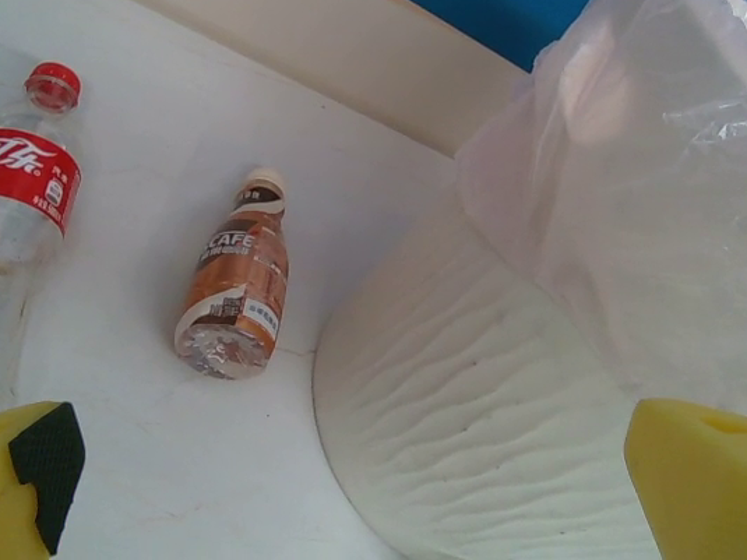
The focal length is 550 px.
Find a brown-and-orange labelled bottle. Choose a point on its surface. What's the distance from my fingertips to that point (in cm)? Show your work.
Where the fingertips would meet: pixel (352, 428), depth ≈ 9.4 cm
Brown-and-orange labelled bottle: pixel (228, 326), depth ≈ 30.0 cm
Ahead = object depth - fingertip depth = 30.0 - 9.4 = 20.6 cm
Right of the fingertips ≈ -6.4 cm
Down from the fingertips ≈ 2.1 cm
Distance = √(ahead² + right² + down²) = √(20.6² + (-6.4)² + 2.1²) = 21.7 cm
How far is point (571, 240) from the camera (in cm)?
19.7
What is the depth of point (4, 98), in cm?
37.2
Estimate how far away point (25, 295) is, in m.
0.293
